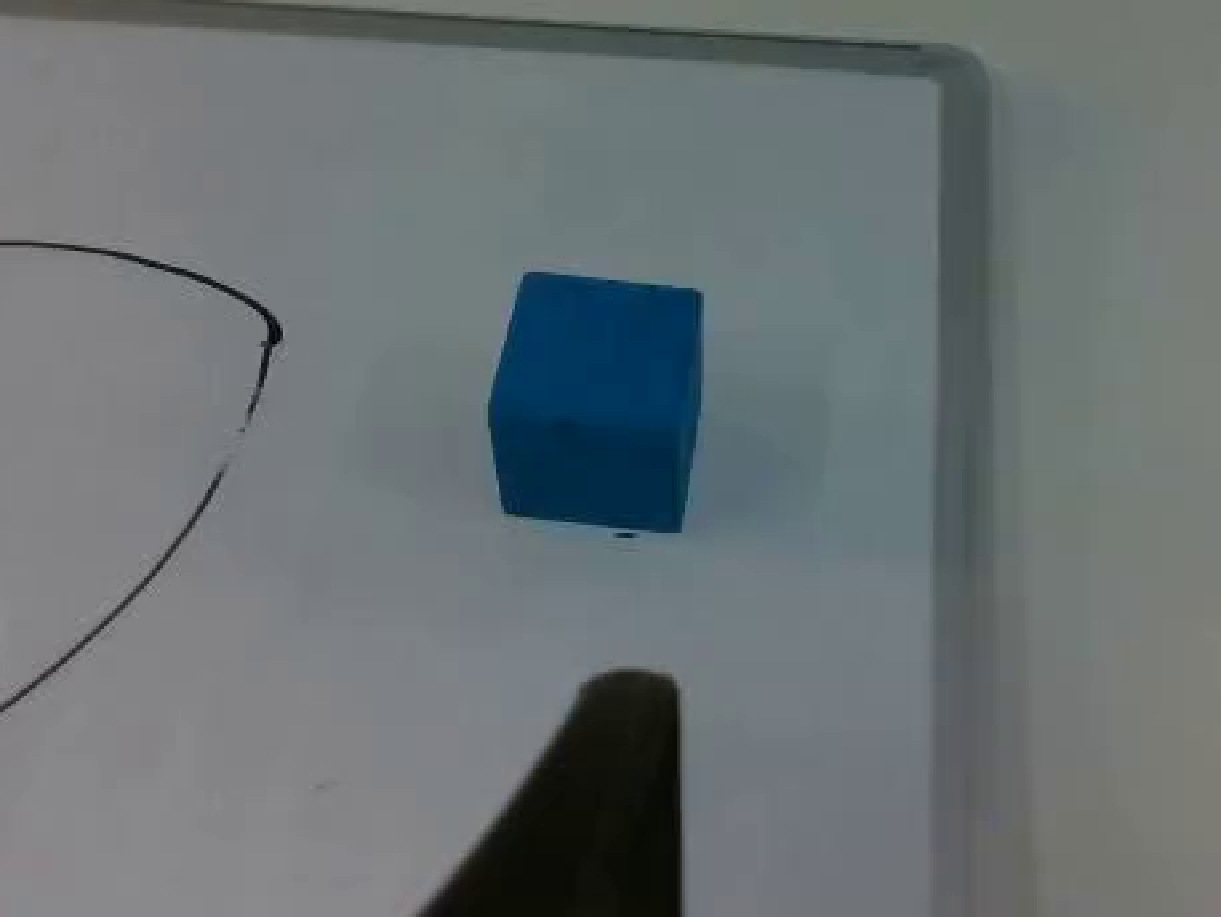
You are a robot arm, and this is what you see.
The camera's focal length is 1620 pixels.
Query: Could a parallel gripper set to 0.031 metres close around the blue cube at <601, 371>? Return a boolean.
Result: False
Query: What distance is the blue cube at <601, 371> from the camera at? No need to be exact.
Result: 16 inches
